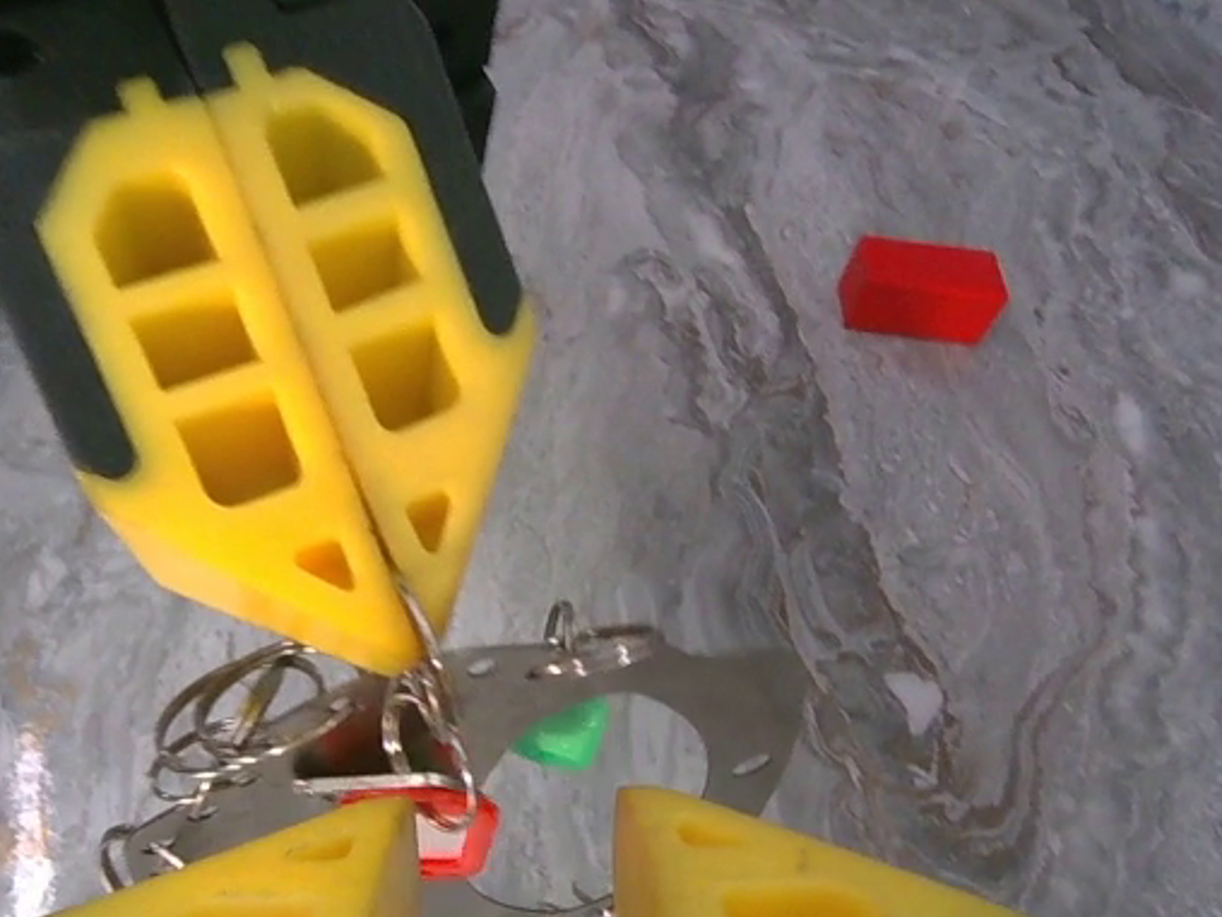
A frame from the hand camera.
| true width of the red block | 4 cm |
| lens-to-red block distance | 39 cm |
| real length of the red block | 7 cm |
